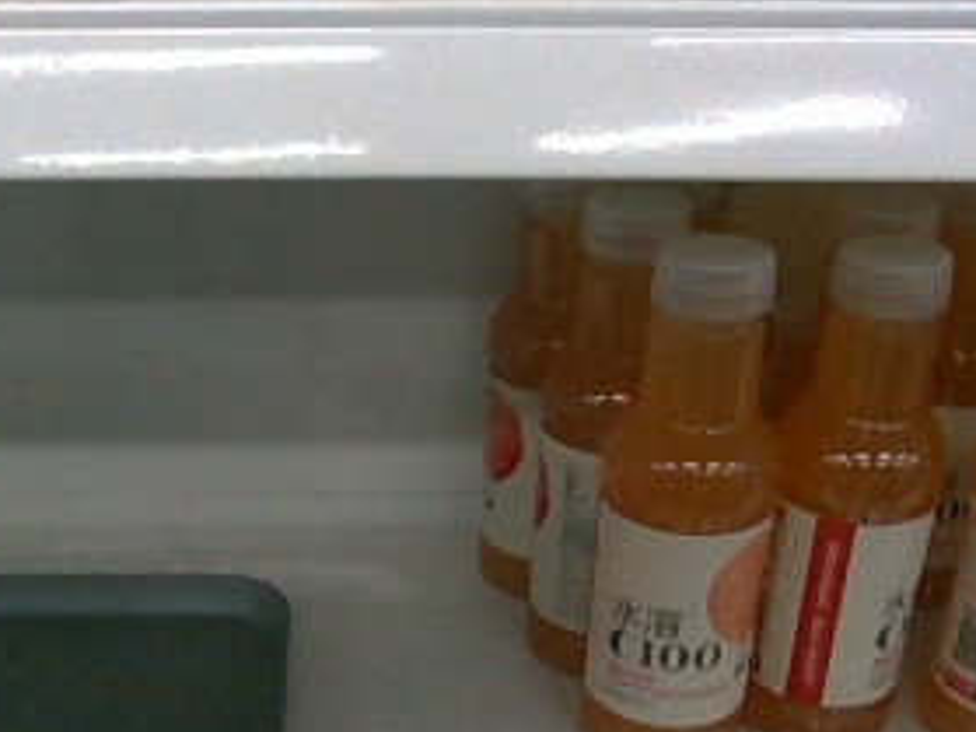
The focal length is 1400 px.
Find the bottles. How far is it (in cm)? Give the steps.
Position in the image: (872, 530)
Endpoints: (778, 479), (938, 498)
Size in pixels = sqrt((938 - 778)^2 + (498 - 479)^2) = 161 px
True size ≈ 5.7 cm
Distance = focal length * true size / size in pixels = 1400 * 5.7 / 161 = 49.6 cm
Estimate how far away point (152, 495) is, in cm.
68.9
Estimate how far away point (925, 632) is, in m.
0.570
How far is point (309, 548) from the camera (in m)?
0.678
